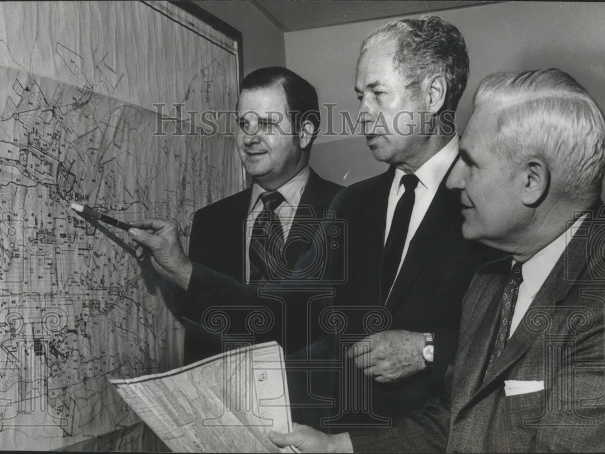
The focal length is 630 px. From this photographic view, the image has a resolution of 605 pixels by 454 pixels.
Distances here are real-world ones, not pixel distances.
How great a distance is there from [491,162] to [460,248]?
1.03 feet

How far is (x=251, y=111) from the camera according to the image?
2.33 m

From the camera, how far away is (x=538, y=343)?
80.3 inches

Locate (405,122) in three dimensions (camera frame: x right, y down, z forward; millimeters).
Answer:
(362, -368, 2201)

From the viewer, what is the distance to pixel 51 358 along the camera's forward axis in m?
2.28

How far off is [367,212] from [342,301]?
1.10 feet

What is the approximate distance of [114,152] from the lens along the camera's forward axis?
2360 mm

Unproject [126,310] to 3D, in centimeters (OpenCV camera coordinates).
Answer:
(-67, 31, 236)

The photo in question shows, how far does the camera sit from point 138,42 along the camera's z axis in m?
2.38

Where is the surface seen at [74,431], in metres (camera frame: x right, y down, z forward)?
(-0.84, 0.75, 2.29)

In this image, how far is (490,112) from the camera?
208 centimetres

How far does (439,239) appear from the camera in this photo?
2.18 meters

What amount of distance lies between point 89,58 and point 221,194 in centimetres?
71

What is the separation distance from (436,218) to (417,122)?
343 millimetres

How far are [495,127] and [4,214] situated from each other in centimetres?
174

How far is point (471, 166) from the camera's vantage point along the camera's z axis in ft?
6.94

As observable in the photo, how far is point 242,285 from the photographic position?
7.59 feet

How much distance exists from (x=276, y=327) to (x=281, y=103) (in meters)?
0.83
